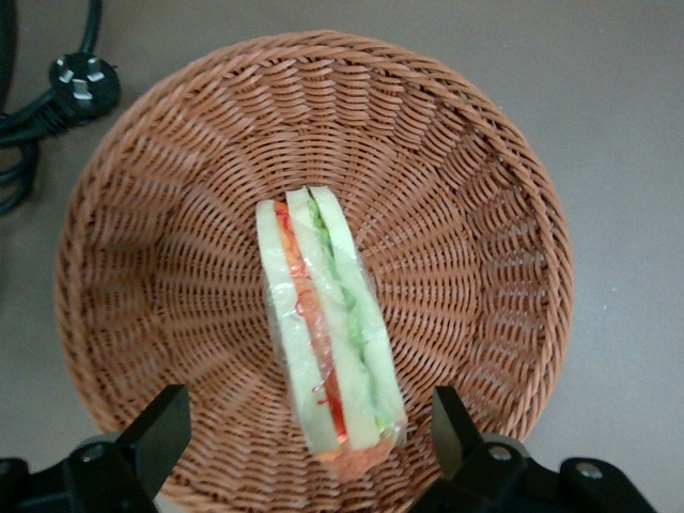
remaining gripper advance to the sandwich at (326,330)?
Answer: approximately 3.0 centimetres
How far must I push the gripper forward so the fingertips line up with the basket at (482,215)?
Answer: approximately 10.9 centimetres
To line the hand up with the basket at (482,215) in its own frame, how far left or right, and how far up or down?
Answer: right by 10.0 centimetres and up by 6.5 centimetres
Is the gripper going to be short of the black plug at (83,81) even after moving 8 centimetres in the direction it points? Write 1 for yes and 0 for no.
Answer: 1
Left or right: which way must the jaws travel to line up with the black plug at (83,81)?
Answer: left
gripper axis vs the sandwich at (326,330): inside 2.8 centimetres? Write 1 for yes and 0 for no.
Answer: 1
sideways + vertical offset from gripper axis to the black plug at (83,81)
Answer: left by 14.3 centimetres and up by 14.4 centimetres
